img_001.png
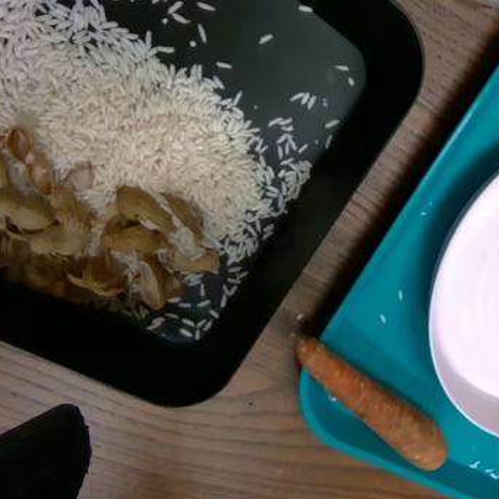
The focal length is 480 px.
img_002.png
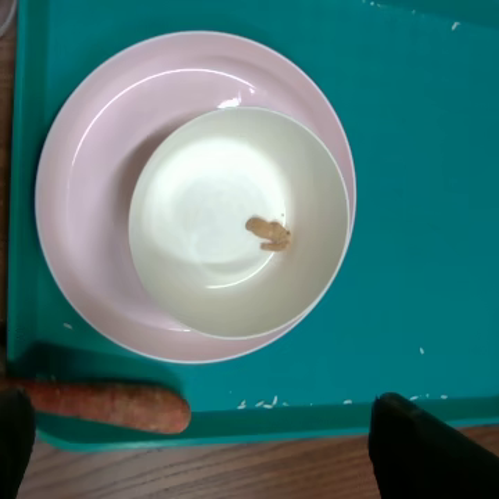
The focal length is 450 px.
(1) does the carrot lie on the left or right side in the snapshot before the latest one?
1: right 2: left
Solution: 1
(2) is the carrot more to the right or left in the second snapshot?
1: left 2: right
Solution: 1
